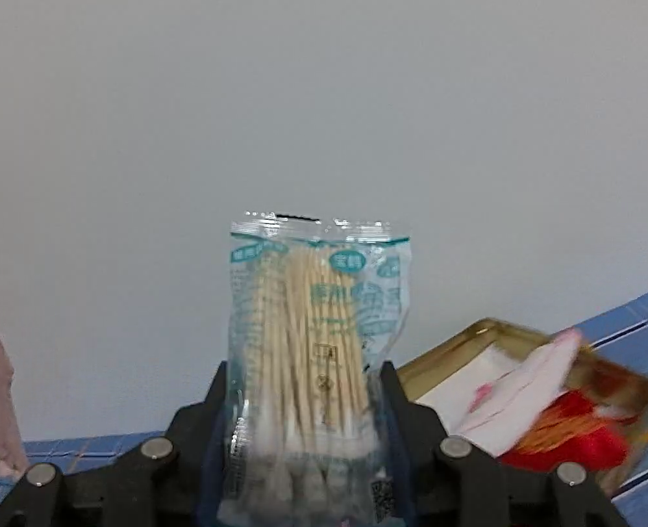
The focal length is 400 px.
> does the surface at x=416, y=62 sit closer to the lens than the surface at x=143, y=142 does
Yes
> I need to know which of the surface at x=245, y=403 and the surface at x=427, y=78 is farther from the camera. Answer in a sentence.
That would be the surface at x=427, y=78.
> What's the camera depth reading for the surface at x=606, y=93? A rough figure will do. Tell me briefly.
About 29 centimetres from the camera.
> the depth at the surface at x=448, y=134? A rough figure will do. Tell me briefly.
Close to 33 centimetres.
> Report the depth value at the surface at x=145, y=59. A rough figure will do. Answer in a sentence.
That's 33 centimetres.
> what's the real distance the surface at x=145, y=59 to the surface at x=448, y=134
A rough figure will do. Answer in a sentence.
That's roughly 30 centimetres.
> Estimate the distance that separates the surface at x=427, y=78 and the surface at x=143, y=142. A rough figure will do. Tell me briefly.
Straight line: 28 centimetres.
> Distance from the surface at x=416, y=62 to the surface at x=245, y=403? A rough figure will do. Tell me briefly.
Close to 32 centimetres.
